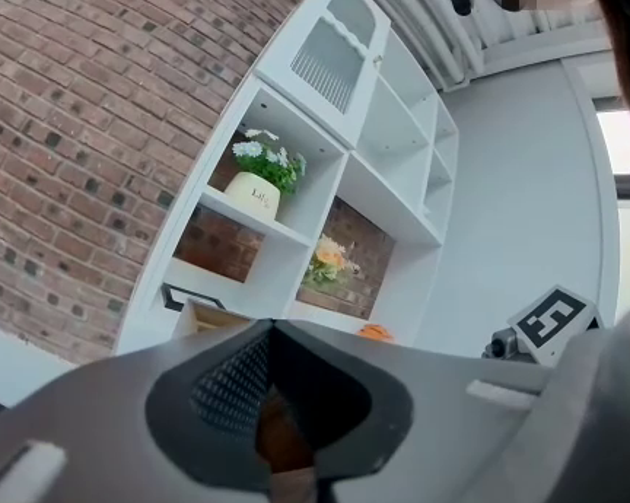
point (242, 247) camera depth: 714 millimeters.
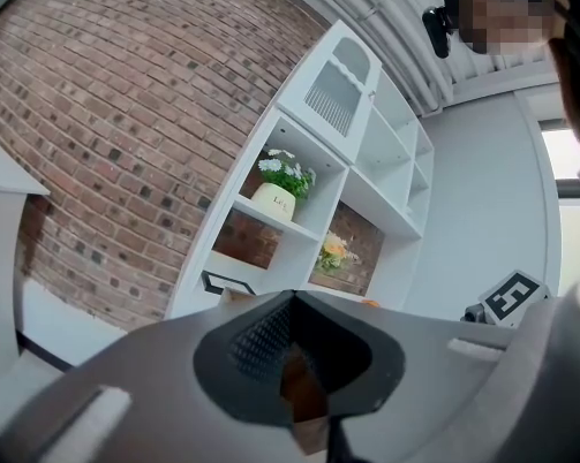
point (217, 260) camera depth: 585 millimeters.
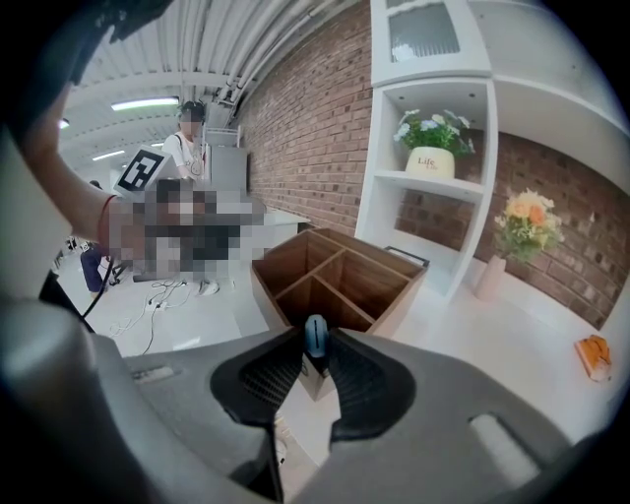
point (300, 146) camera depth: 993 millimeters.
